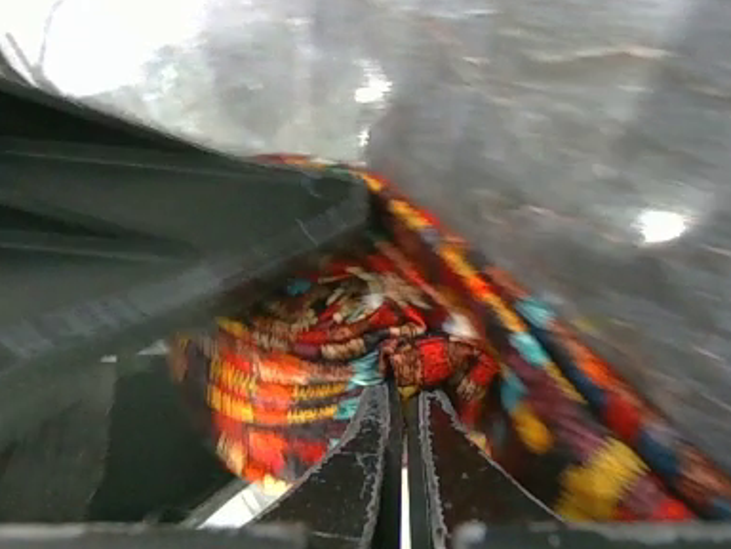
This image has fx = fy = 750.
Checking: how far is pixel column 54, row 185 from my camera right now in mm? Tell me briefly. Somewhere near 139 mm.
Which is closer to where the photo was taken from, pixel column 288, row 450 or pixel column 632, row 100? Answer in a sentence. Pixel column 632, row 100 is closer to the camera.
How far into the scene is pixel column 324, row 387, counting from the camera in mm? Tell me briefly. Estimated at 145 mm.
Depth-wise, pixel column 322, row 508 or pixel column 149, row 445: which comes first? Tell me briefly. Pixel column 322, row 508, I think.
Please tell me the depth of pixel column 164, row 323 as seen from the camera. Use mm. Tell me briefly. Approximately 125 mm.
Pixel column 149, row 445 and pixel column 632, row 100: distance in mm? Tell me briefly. About 136 mm.
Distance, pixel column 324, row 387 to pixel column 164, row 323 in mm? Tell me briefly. 35 mm
